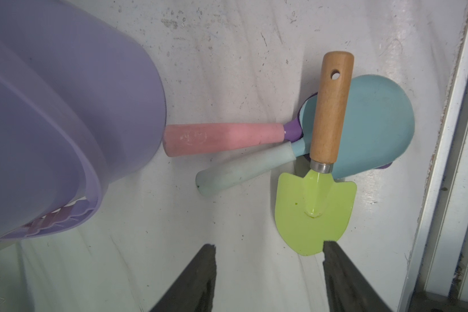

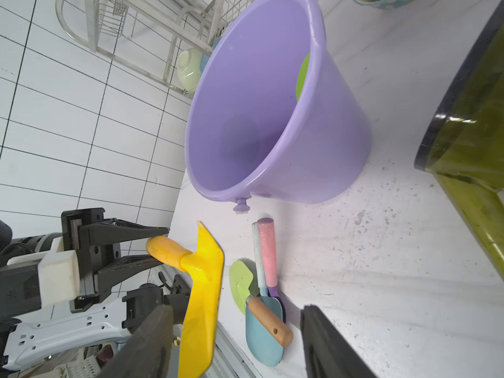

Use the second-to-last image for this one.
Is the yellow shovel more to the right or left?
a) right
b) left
a
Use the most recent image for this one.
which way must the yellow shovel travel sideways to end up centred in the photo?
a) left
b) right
b
